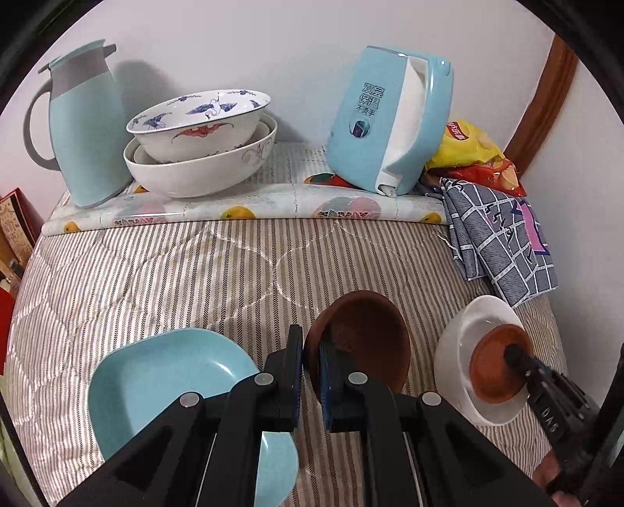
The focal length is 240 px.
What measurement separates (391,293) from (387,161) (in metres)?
0.154

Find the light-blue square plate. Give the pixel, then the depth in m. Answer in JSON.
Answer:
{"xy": [164, 386], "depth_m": 0.143}

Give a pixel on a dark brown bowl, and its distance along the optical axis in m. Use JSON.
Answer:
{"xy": [362, 335], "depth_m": 0.137}

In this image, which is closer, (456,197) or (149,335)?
(149,335)

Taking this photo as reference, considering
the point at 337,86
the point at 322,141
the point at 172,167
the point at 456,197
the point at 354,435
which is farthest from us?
the point at 322,141

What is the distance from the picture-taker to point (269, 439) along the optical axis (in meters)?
0.131

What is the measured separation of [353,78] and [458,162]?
0.729ft

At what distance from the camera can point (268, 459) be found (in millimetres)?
127

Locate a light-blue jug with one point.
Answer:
(85, 124)

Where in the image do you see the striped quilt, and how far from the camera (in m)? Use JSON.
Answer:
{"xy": [175, 273], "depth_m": 0.211}

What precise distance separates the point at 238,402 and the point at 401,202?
280 millimetres

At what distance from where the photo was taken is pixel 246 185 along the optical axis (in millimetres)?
281

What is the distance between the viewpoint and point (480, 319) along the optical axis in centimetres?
18.5

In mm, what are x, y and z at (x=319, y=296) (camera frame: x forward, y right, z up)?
(222, 10, -24)

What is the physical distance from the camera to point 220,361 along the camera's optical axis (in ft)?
0.511

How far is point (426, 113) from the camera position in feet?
0.551

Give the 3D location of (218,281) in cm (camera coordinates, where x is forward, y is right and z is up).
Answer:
(21.4, -8.4, -1.0)

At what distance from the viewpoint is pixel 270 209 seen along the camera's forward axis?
249 millimetres

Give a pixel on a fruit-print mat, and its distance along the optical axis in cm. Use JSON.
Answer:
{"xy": [273, 207], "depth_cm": 24.9}

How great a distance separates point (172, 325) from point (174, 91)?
1.135ft

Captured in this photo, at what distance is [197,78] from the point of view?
246 mm

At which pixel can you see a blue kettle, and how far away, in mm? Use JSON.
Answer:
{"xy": [386, 121], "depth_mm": 226}

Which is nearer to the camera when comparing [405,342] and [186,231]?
[405,342]
